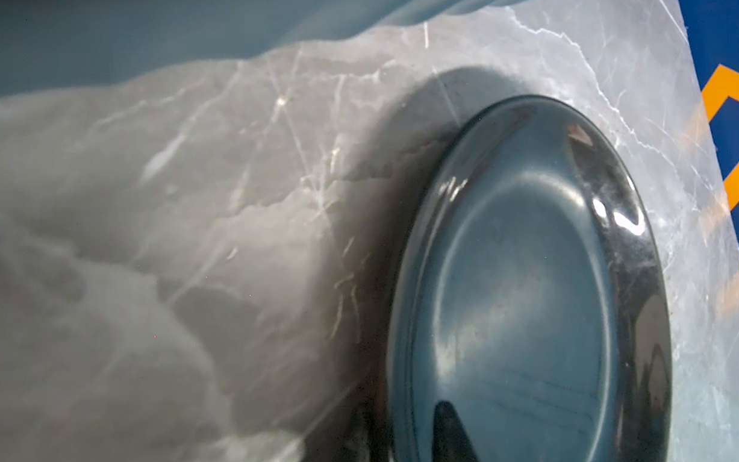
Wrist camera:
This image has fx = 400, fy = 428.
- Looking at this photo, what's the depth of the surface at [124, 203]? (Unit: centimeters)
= 7.9
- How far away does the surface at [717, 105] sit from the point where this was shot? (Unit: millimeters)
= 340
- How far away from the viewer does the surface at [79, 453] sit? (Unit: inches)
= 2.9
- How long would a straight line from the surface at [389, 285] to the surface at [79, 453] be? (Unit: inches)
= 2.7
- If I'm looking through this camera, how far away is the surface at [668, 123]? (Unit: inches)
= 9.4
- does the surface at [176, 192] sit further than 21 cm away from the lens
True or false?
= false
